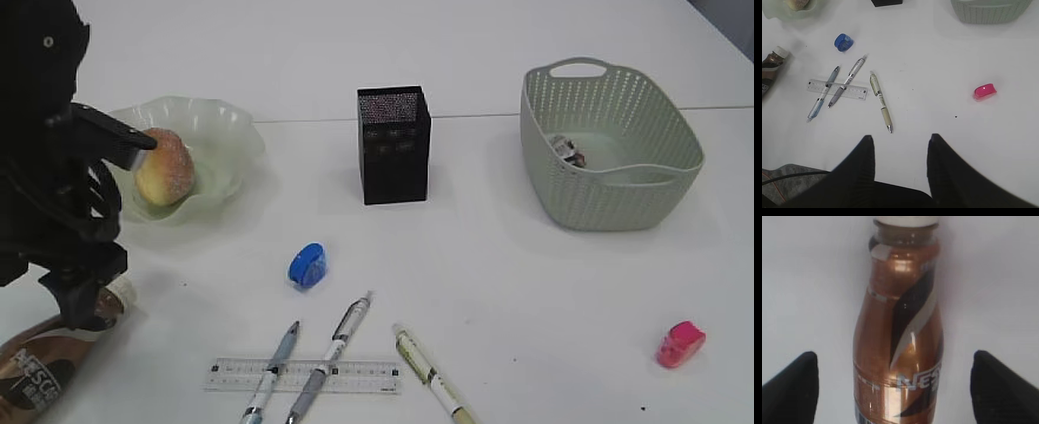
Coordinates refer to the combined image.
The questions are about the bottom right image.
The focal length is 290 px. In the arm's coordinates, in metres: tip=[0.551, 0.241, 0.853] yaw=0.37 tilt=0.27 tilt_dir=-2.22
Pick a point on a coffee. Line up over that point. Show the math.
Coffee: at (900, 335)
Going straight down, the gripper lands at: (909, 325)
Error right in the picture ≈ -0.004 m
Error up in the picture ≈ -0.006 m
Picture right, in the arm's axes = (cos(yaw), sin(yaw)) = (cos(0.37), sin(0.37)) = (0.932, 0.362)
Picture up, in the arm's axes = (-sin(yaw), cos(yaw)) = (-0.362, 0.932)
Move = error right × picture right + error up × picture up = -0.004 × (0.932, 0.362) + (-0.006) × (-0.362, 0.932) = (-0.002, -0.007) m
New position = tip + move = (0.551, 0.241) + (-0.002, -0.007) = (0.549, 0.234) m
Length of the move = √((-0.002)² + (-0.007)²) = 0.007 m
Lined up before moving (within 0.02 m)? 0.007 < 0.02, so yes
